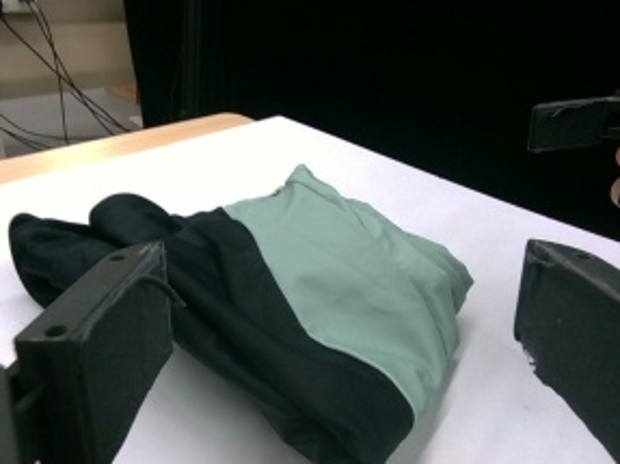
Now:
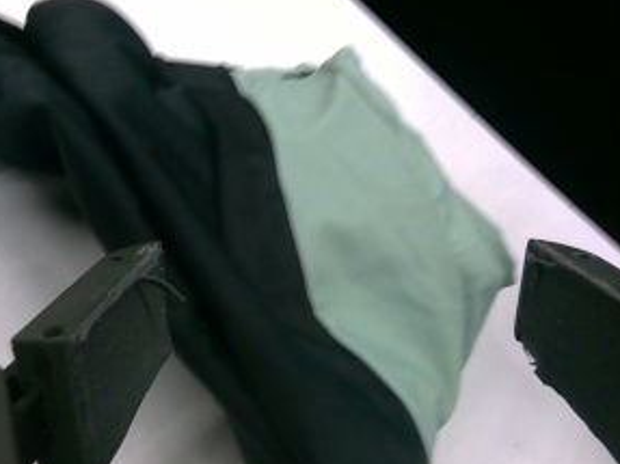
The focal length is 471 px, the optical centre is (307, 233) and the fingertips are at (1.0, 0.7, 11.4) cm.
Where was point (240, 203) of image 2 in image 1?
[241, 282]
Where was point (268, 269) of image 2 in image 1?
[268, 315]
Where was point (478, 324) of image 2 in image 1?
[448, 317]
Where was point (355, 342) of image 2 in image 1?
[341, 345]
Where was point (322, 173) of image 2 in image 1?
[292, 247]
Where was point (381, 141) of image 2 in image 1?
[330, 214]
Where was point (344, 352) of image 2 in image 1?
[334, 352]
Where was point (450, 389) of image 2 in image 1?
[431, 365]
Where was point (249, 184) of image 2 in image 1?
[245, 269]
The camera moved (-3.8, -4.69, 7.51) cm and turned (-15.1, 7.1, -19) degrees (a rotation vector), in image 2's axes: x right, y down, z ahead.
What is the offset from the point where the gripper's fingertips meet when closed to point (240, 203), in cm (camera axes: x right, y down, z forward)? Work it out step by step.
Match in image 1: (241, 282)
Lens distortion: small
Without the rotation = (241, 282) rotated by (15.1, -7.1, 19) degrees = (188, 123)
Shift in y = 123 - 203 = -80 px
Pixels from centre = 123 - 233 = -110 px
Depth = (focal length * move down - pixels from centre * move ahead) / shift = (471 * (-4.69) - (-110) * 7.51) / (-80) = (-2208.99 - (-826.1)) / (-80) = -1382.89 / (-80) = 17.3 cm
Right of the camera = (x - centre x) * depth / focal length = (240 - 307) * 17.3 / 471 = -2.5 cm
Down from the camera = (y - centre y) * depth / focal length = (203 - 233) * 17.3 / 471 = -1.1 cm
Offset = (right, down, depth) - fingertips = (-2.5, -1.1, 17.3) - (1.0, 0.7, 11.4) = (-3.5, -1.8, 5.9) cm
Between the fingers? no
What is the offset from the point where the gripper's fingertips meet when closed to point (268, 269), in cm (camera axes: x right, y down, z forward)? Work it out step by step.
Match in image 1: (268, 315)
Lens distortion: small
Without the rotation = (268, 315) rotated by (15.1, -7.1, 19) degrees = (205, 165)
Shift in y = 165 - 269 = -104 px
Pixels from centre = 165 - 233 = -68 px
Depth = (focal length * move down - pixels from centre * move ahead) / shift = (471 * (-4.69) - (-68) * 7.51) / (-104) = (-2208.99 - (-510.68)) / (-104) = -1698.31 / (-104) = 16.3 cm
Right of the camera = (x - centre x) * depth / focal length = (268 - 307) * 16.3 / 471 = -1.3 cm
Down from the camera = (y - centre y) * depth / focal length = (269 - 233) * 16.3 / 471 = 1.2 cm
Offset = (right, down, depth) - fingertips = (-1.3, 1.2, 16.3) - (1.0, 0.7, 11.4) = (-2.3, 0.5, 4.9) cm
Between the fingers? no
